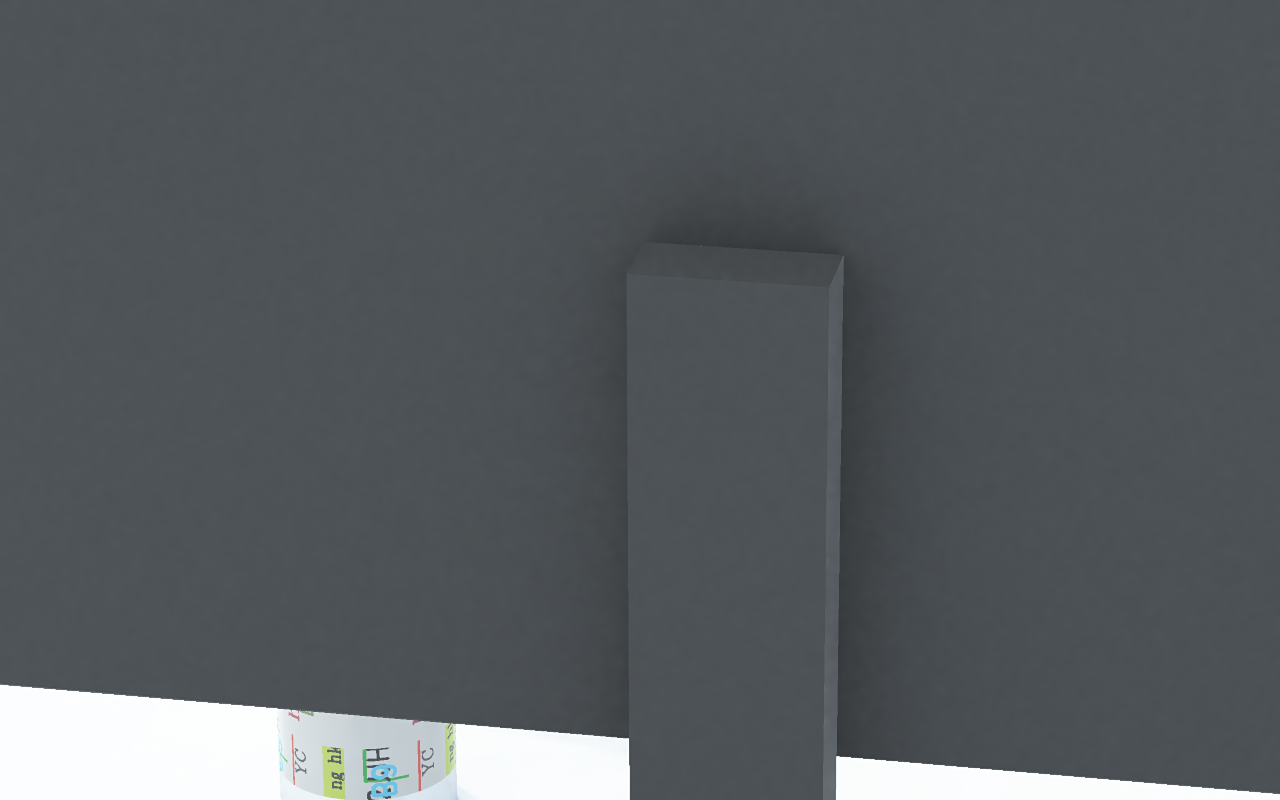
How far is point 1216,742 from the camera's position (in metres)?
1.255

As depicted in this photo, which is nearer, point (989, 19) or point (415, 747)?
point (989, 19)

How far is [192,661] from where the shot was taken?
1.309 m

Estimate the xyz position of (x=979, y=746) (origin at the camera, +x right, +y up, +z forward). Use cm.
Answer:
(9.6, -9.8, 127.0)

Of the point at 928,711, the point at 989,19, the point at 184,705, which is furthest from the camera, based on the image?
the point at 184,705

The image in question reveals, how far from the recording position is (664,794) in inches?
49.80

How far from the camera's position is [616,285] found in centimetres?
123.8

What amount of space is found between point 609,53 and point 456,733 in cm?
42.5

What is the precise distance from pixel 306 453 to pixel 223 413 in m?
0.026

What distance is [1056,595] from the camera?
1.248 meters

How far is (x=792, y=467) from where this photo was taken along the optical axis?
121.9cm

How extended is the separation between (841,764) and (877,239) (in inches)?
14.83

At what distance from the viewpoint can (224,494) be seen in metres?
1.287

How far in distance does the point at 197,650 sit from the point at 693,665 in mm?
155

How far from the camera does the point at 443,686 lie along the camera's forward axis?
1296 mm

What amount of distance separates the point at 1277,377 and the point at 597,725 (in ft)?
0.734

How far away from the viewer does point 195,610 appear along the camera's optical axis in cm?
130.3

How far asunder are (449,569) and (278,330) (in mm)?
84

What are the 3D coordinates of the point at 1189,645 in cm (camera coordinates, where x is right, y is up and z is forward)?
(15.2, -6.8, 124.5)

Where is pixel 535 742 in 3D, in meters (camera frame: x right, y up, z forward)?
(-0.036, -0.119, 1.571)

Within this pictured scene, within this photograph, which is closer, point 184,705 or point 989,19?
point 989,19

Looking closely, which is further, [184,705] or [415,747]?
[184,705]

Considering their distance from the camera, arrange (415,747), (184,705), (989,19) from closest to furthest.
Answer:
(989,19) → (415,747) → (184,705)
